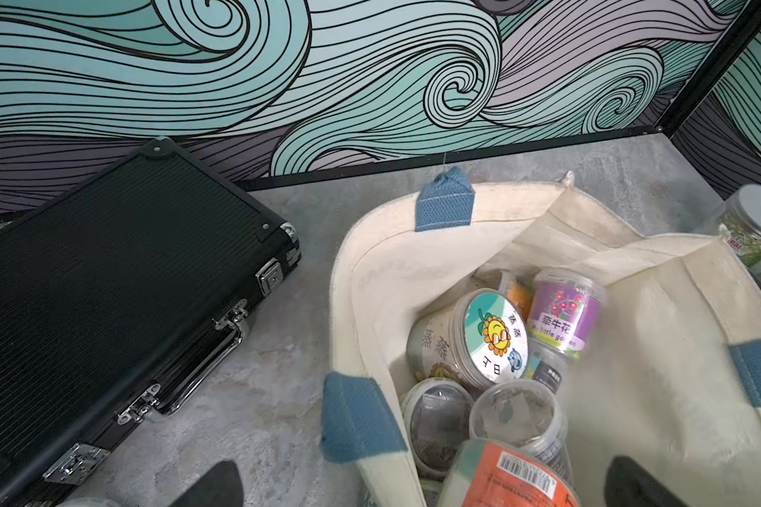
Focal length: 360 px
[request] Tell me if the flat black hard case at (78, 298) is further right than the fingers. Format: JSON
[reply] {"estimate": false}
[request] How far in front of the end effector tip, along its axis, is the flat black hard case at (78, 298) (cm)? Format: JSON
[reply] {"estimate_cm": 20.0}
